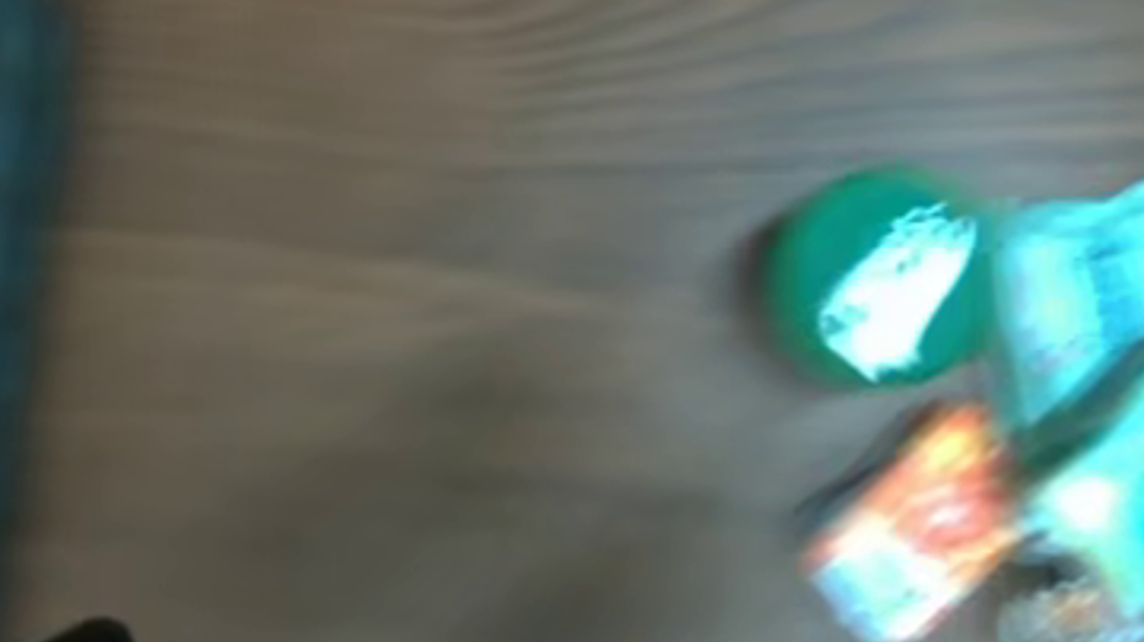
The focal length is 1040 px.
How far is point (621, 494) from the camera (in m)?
0.382
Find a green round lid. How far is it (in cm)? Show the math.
Location: (878, 252)
Opposite edges: (880, 170), (880, 382)
Apparent span = 382 - 170 = 212 px
Actual span ~ 6.2 cm
Depth = focal length * actual span / apparent span = 1040 * 6.2 / 212 = 30.4 cm
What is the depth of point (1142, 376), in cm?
32.6
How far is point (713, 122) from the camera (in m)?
0.388
